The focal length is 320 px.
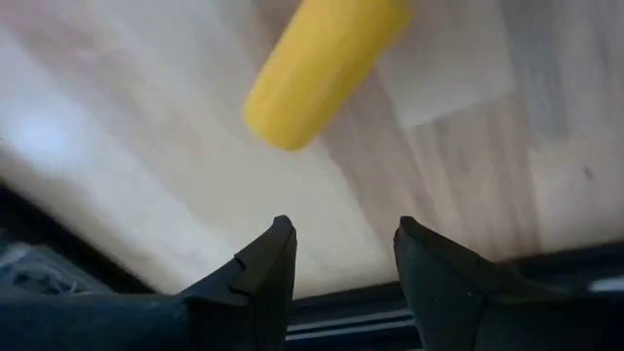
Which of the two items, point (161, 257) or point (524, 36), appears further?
point (161, 257)

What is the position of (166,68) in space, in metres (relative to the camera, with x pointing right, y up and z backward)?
(-0.060, 0.045, -0.127)

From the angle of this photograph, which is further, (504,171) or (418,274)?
(504,171)

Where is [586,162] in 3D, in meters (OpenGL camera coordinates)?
(0.112, 0.007, -0.128)

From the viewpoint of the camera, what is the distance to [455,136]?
0.13m

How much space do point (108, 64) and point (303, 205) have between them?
0.11 m

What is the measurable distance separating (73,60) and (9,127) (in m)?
0.07

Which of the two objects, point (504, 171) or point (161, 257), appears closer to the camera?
point (504, 171)

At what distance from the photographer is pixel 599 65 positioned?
10.6cm

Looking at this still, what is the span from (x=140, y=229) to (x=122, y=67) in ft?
0.36

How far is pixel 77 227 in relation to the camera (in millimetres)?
208

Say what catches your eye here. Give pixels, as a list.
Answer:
- yellow cylinder block (322, 63)

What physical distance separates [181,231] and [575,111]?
0.20m

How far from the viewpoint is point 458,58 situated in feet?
0.36

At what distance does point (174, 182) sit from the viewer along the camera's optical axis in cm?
16.9

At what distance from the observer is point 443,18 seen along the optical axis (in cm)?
10.3

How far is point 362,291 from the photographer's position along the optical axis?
7.95 inches

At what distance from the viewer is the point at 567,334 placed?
41 mm
